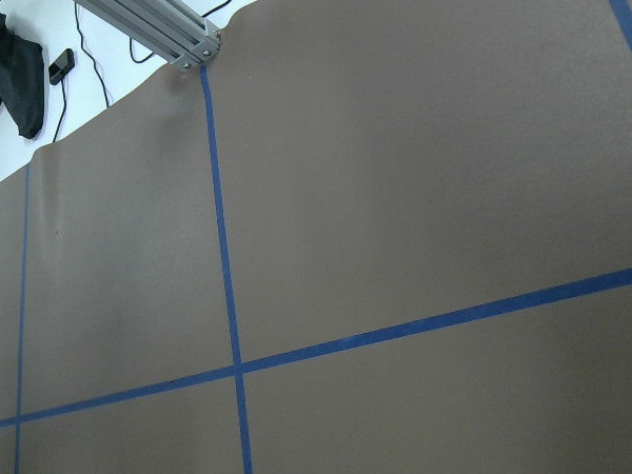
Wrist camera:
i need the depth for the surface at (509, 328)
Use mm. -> From the viewpoint of this photo, the surface at (509, 328) is 353mm away.
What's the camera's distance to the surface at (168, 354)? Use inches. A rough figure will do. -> From the viewpoint of this photo, the surface at (168, 354) is 21in away.
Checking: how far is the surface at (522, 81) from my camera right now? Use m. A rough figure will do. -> From the lens, the surface at (522, 81) is about 0.38m away.
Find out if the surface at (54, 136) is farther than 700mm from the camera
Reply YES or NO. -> YES
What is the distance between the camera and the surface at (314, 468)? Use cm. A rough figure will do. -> The surface at (314, 468) sits 41cm from the camera.
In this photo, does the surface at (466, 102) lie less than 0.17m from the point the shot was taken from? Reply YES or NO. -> NO
